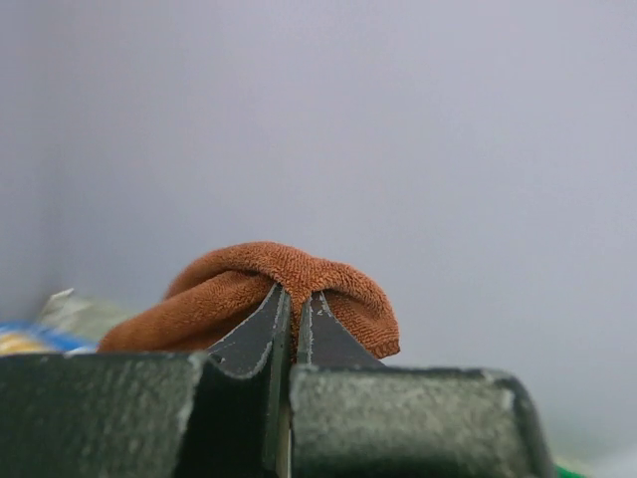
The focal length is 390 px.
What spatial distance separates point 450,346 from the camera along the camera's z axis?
646 mm

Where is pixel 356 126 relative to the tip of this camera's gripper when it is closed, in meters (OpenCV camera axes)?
(0.049, -0.142, 0.274)

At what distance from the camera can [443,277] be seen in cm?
54.7

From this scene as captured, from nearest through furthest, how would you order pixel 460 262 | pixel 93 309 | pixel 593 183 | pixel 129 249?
pixel 593 183
pixel 460 262
pixel 129 249
pixel 93 309

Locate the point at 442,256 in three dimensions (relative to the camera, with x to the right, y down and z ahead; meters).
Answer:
(0.168, 0.020, 0.521)

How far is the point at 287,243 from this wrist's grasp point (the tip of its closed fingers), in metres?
0.382

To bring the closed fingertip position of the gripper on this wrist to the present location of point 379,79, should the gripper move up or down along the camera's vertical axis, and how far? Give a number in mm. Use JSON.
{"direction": "up", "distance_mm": 180}

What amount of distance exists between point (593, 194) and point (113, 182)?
0.579 m

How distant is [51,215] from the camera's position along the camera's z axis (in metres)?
0.535

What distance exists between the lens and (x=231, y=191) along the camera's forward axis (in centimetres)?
48.0

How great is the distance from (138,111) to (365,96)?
24.4cm

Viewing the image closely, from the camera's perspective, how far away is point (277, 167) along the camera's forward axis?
454 mm

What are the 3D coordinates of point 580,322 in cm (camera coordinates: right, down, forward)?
(39.6, 12.1, 57.9)

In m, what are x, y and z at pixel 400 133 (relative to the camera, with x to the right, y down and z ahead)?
(0.091, -0.117, 0.425)

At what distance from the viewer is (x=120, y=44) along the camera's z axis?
382 millimetres

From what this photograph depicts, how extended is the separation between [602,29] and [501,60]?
8.4 centimetres

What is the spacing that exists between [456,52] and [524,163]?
15.4cm

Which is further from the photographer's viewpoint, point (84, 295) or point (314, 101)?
point (84, 295)

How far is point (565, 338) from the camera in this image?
0.605m

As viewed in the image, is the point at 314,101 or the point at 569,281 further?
the point at 569,281

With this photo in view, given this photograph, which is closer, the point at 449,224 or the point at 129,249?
the point at 449,224

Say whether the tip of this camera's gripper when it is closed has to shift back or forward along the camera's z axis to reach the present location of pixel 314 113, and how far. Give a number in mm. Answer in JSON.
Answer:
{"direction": "forward", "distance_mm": 267}

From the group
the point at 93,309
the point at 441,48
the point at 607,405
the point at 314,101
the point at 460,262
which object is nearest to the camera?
the point at 441,48

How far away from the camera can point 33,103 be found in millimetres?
404

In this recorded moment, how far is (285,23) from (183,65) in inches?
4.43

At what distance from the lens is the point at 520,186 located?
0.453 meters

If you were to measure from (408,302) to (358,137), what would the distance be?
0.274 m
